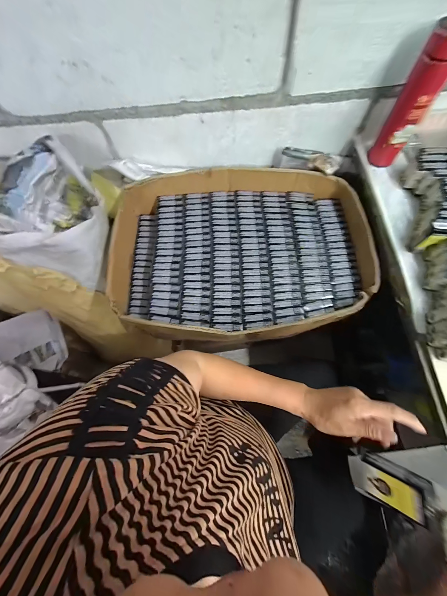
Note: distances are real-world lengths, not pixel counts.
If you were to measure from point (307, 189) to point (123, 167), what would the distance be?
1.609 ft

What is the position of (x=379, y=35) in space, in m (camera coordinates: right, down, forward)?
(0.281, -0.472, 0.414)

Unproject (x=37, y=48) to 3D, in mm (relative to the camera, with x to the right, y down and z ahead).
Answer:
(-346, -466, 429)

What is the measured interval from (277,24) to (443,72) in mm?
294

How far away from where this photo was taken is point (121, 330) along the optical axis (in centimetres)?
74.4

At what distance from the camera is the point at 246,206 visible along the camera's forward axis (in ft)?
2.100

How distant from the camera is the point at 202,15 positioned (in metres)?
0.378

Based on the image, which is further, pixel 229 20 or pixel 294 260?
pixel 294 260

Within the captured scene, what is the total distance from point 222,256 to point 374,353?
32.27 inches

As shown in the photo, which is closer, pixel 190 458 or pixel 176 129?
pixel 190 458

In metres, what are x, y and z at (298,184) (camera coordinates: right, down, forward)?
(0.203, -0.308, 0.626)

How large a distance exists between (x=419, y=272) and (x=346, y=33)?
459mm

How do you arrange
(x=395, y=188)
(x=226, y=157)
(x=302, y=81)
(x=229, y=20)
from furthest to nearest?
(x=226, y=157), (x=395, y=188), (x=302, y=81), (x=229, y=20)

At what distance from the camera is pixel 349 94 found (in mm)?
492

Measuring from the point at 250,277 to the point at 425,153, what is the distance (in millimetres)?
454

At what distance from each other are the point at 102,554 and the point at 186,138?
2.355 feet

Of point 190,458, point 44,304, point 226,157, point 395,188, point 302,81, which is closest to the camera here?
point 190,458

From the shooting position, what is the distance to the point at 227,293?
0.547 m

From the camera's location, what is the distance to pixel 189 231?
0.611 metres

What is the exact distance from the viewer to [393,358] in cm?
90.6

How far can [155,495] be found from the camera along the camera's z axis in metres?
0.168

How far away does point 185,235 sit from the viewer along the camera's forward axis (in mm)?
607
